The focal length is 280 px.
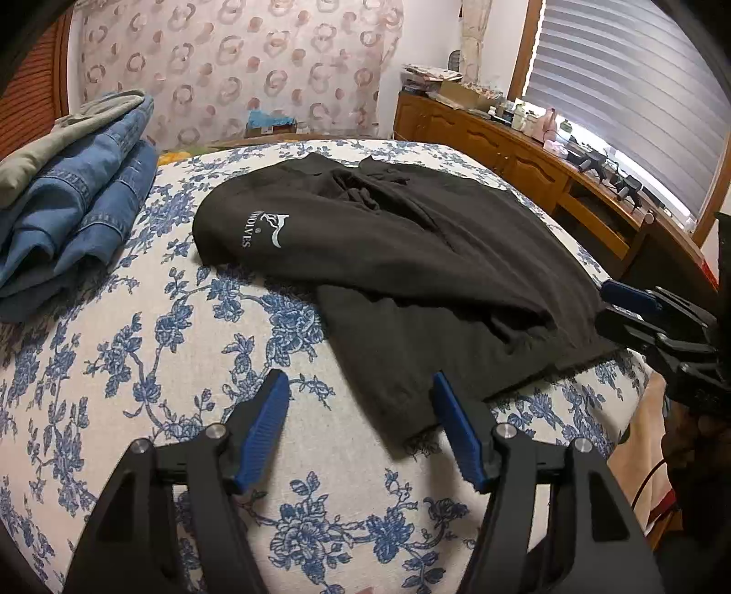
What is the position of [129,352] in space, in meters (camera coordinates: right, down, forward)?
(-0.132, 0.028, 0.117)

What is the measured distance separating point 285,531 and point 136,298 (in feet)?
0.533

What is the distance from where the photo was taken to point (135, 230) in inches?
7.24

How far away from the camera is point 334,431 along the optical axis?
0.114m

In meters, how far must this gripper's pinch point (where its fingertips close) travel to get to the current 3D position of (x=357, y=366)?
0.006

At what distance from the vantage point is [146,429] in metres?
0.093

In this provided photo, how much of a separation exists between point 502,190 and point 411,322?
0.291 metres

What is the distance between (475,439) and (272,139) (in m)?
1.422

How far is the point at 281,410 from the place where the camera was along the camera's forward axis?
0.344 feet

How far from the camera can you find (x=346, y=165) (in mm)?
305

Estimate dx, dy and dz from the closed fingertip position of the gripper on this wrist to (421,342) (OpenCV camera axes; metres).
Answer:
(0.031, -0.014, 0.014)

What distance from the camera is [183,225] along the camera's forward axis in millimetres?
195

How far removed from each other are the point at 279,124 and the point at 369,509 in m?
2.003

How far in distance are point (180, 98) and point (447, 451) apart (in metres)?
2.162

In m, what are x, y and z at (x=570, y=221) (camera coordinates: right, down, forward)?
(1.031, -0.406, 1.073)

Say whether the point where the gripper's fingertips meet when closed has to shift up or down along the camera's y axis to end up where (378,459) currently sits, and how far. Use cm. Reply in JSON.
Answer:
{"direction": "down", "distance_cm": 3.3}

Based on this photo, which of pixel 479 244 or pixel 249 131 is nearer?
pixel 479 244

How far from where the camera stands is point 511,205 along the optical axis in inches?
11.14

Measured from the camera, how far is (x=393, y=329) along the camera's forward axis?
14.5 cm

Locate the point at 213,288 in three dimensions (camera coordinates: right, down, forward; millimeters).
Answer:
(-93, -10, 157)

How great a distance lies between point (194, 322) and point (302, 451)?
0.093 meters

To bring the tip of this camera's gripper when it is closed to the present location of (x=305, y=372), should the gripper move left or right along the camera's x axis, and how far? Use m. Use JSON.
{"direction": "left", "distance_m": 0.028}

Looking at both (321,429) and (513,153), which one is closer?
(321,429)

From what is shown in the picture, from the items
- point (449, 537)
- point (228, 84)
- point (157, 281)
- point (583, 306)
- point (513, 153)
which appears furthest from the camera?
point (228, 84)

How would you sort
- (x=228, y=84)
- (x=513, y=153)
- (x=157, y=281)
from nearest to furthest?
(x=157, y=281), (x=513, y=153), (x=228, y=84)

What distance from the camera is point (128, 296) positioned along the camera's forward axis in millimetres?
140

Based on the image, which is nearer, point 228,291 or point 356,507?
point 356,507
